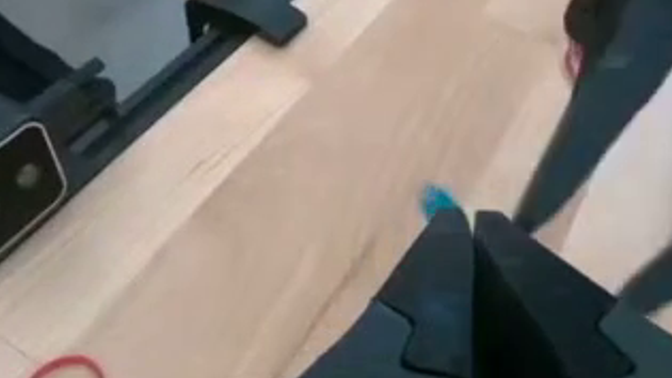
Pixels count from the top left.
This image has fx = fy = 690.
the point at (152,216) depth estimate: 291 millimetres
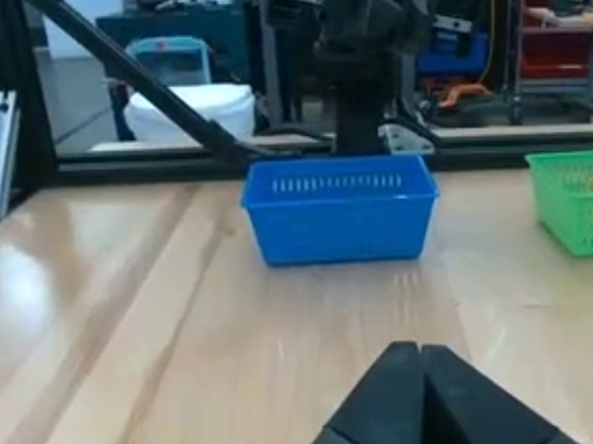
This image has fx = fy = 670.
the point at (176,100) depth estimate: 735 millimetres
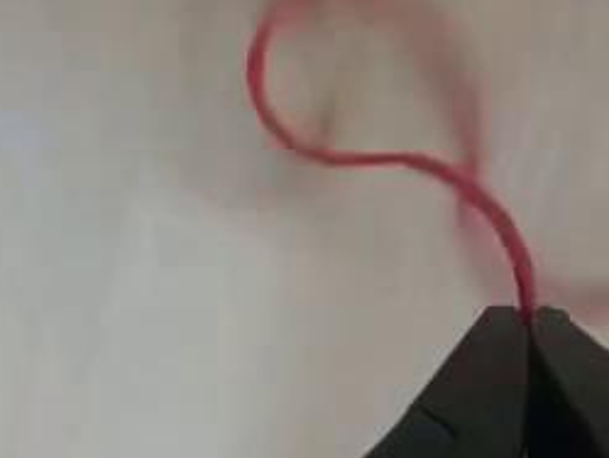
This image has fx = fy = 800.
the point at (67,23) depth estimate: 121 millimetres
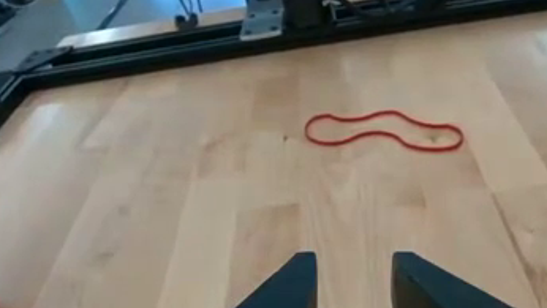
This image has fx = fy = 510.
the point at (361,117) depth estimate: 471 millimetres
